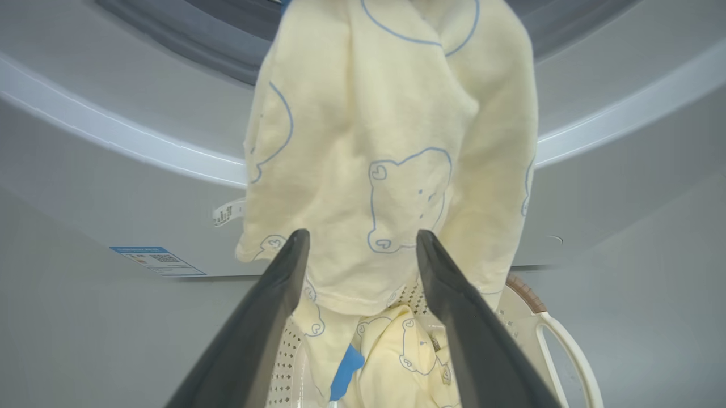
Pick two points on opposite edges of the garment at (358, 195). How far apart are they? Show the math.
Real size ≈ 18.2 cm
Edge pixels: (248, 187), (526, 209)
Apparent size = √((526 − 248)² + (209 − 187)²) = 279 px
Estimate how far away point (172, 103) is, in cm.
15.4
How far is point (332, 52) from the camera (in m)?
0.129
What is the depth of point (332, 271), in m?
0.193
